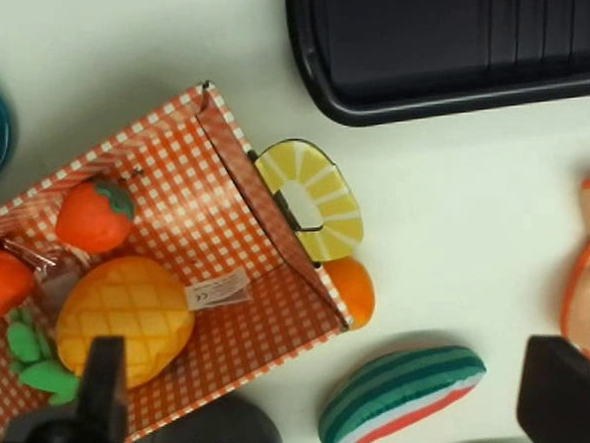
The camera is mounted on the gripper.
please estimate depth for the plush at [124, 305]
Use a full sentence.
The plush at [124, 305] has a depth from the camera of 0.463 m.
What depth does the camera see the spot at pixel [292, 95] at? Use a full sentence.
The camera is separated from the spot at pixel [292, 95] by 0.519 m.
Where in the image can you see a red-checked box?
[263, 331]
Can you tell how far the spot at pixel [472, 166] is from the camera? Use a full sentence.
Along the camera's viewing axis, the spot at pixel [472, 166] is 0.551 m out.
